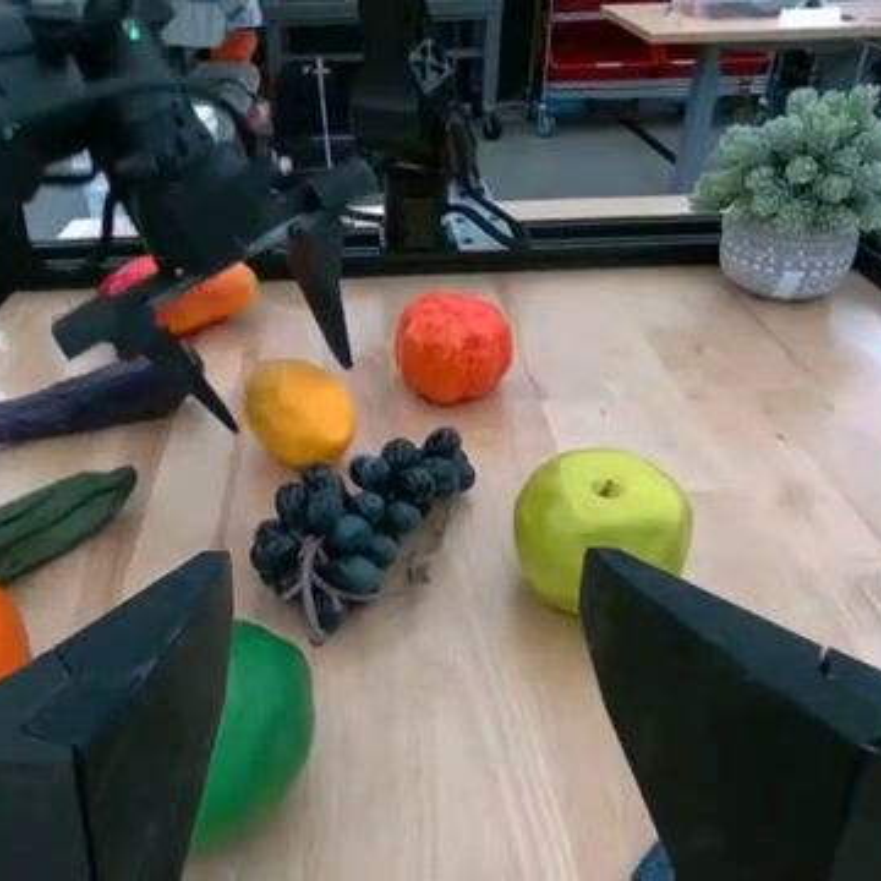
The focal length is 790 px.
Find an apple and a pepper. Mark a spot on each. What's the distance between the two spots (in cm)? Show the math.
Apple: pixel (600, 500), depth ≈ 32.8 cm
Pepper: pixel (40, 524), depth ≈ 39.6 cm
Gap across the image ≈ 25.8 cm
Depth gap = 39.6 − 32.8 = 6.8 cm
Straight-line distance = √(gap across the image² + depth gap²) = √(25.8² + 6.8²) = 26.7 cm
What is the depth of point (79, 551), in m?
0.406
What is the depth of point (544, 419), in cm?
48.4
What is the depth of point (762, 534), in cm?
39.1
